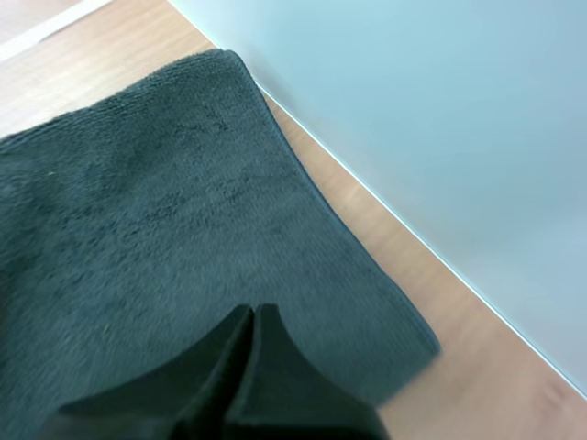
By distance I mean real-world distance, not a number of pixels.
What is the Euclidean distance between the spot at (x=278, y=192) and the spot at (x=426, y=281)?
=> 9.0 centimetres
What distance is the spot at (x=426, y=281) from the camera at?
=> 18.3 centimetres
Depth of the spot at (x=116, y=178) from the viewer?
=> 18.4 centimetres
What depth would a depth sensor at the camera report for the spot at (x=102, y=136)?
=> 18.8 centimetres
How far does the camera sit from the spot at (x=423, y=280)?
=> 18.3 centimetres
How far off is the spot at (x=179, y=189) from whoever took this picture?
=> 18.6 centimetres
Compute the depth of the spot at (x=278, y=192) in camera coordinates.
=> 19.0 centimetres
